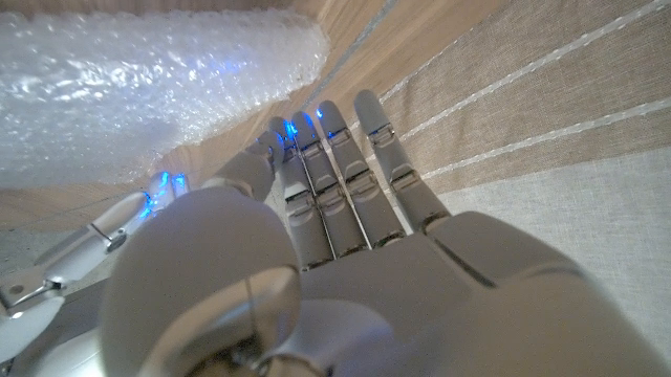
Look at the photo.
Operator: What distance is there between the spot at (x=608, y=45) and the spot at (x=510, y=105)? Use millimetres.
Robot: 120 mm
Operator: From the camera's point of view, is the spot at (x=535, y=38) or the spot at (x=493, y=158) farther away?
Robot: the spot at (x=493, y=158)
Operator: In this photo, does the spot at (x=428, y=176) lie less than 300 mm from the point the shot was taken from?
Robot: no
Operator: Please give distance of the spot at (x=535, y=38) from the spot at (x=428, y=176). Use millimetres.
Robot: 299 mm
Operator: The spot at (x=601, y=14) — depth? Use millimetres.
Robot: 305 mm
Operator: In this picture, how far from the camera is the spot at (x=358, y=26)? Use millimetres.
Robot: 240 mm
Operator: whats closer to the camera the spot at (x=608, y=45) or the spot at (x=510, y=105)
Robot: the spot at (x=608, y=45)
